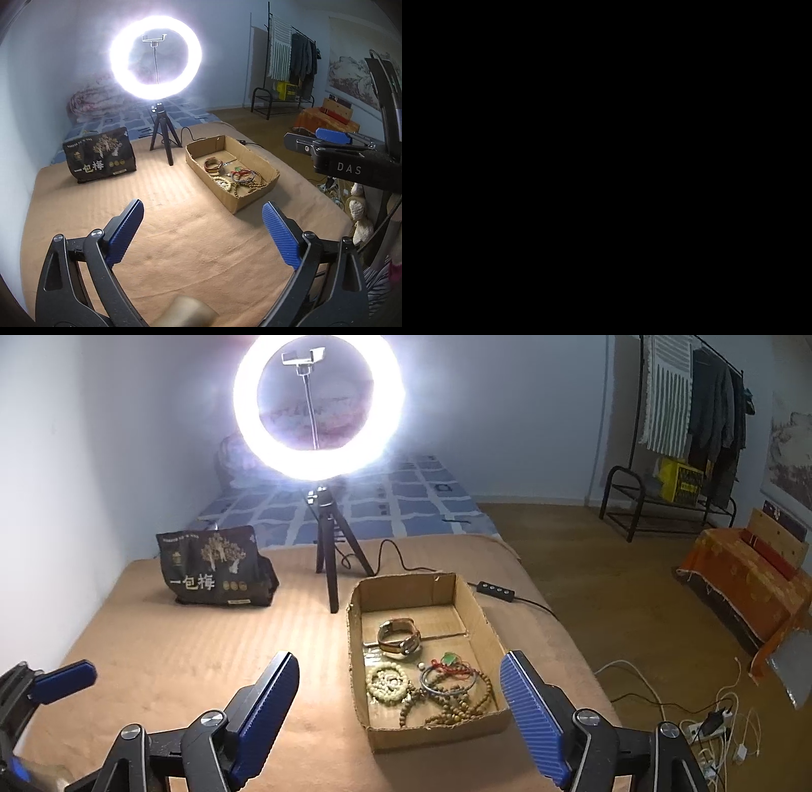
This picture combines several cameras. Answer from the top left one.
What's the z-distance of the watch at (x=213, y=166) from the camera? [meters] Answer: 0.49m
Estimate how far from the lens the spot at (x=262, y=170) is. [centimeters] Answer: 44cm
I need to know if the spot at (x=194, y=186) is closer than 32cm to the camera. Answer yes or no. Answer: no
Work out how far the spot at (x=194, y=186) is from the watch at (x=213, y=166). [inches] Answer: 4in
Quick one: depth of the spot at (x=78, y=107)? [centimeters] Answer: 82cm
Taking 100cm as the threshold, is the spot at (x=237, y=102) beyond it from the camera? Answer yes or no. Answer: yes
